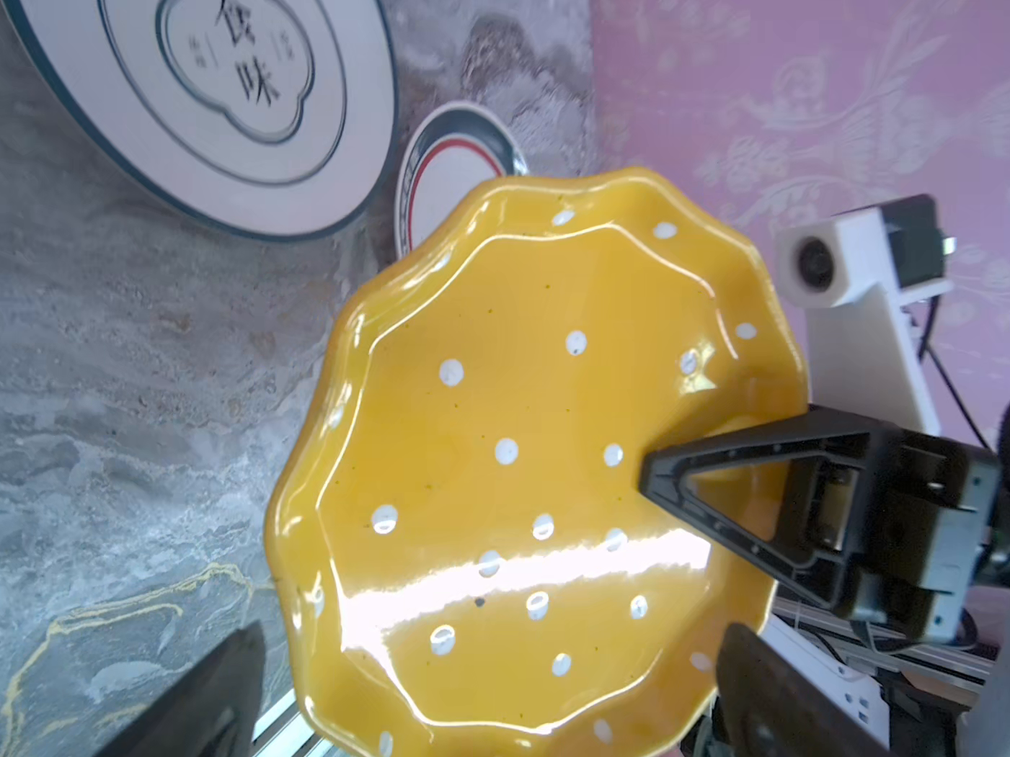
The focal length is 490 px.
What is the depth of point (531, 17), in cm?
44.4
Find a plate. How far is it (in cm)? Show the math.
Pixel: (219, 63)
Edge pixels: (58, 95), (396, 95)
Size in pixels = 396 - 58 = 338 px
Physical size ≈ 17.0 cm
Distance = focal length * physical size / size in pixels = 490 * 17.0 / 338 = 24.6 cm
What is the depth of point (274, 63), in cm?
25.0
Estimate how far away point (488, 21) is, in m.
0.397
